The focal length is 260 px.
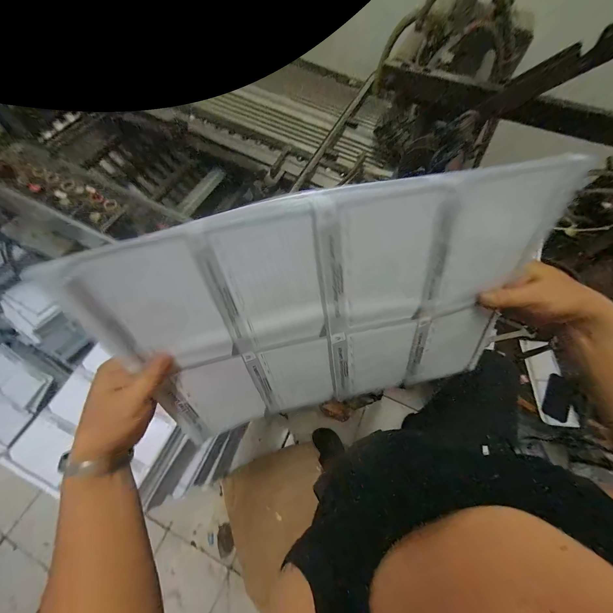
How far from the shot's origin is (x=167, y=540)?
1012 millimetres

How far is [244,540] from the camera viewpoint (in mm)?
1057

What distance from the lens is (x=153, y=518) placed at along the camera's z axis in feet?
3.359

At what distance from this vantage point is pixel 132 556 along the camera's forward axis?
25.5 centimetres

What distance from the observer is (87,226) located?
58.8 centimetres

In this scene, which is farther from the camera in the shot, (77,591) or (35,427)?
(35,427)

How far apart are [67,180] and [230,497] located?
1.260 metres

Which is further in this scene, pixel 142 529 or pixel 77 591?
pixel 142 529

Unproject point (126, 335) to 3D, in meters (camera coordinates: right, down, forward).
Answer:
(-0.178, 0.029, 0.256)

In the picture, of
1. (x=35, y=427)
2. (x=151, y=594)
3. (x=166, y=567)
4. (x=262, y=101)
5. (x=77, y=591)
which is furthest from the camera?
(x=166, y=567)

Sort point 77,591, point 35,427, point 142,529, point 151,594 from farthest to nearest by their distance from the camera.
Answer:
point 35,427
point 142,529
point 151,594
point 77,591

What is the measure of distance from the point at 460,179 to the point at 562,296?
195mm

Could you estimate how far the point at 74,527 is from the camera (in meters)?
0.240

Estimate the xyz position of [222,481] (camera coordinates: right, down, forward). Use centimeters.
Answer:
(-36.8, 77.3, 114.0)

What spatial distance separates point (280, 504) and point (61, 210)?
4.191ft

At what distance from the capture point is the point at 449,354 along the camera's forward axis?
40.1cm

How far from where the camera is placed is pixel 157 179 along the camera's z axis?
3.296 feet

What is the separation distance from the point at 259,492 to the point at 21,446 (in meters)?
0.871

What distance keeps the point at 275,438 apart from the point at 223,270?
119.5 cm

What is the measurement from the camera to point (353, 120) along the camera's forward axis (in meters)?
0.797

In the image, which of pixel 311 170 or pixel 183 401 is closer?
pixel 183 401

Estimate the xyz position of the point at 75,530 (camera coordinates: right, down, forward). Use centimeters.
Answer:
(-21.4, 20.7, 23.9)

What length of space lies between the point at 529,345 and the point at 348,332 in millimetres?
254
